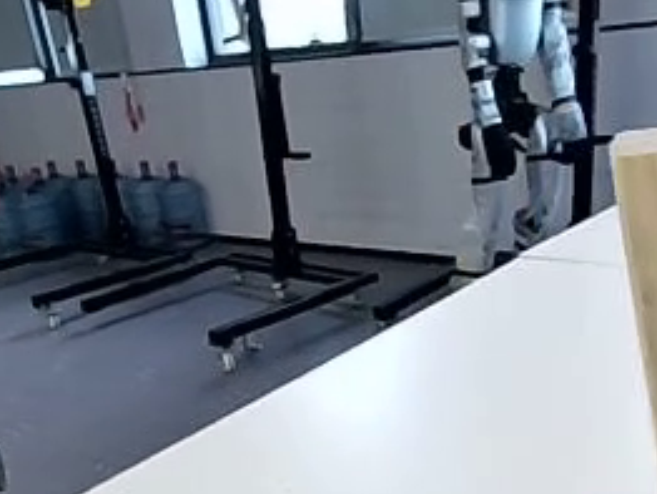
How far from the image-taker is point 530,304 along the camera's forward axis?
0.759m

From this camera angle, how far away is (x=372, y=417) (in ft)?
1.863

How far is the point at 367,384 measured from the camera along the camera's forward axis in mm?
625

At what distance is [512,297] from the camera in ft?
2.587

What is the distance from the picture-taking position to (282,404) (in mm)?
607

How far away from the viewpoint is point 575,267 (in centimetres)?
85.7

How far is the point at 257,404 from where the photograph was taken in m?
0.612

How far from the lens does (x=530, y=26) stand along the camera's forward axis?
207.4cm
